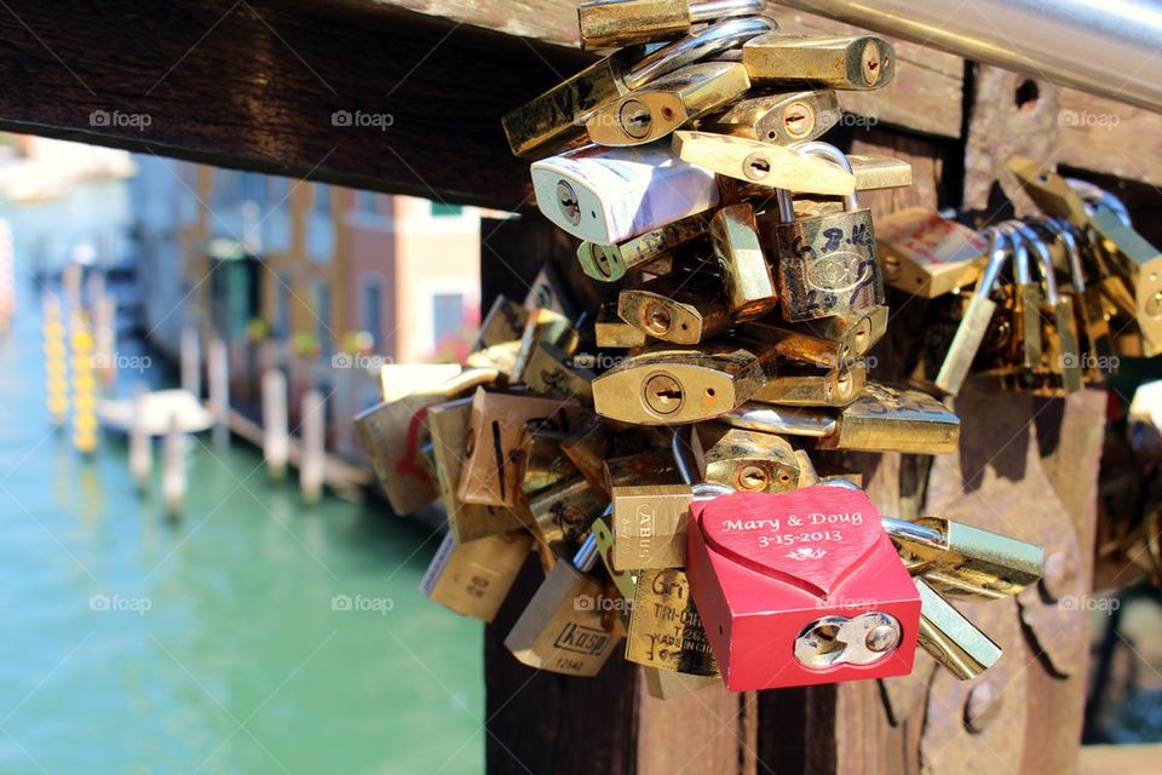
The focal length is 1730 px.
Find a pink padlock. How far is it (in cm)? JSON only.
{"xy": [800, 587], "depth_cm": 38.9}
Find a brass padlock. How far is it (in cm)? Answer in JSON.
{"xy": [614, 82], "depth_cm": 42.8}
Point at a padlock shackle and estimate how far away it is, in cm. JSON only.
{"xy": [696, 49], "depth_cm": 41.9}
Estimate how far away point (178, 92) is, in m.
0.45
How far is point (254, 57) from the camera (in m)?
0.46
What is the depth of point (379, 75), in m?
0.48
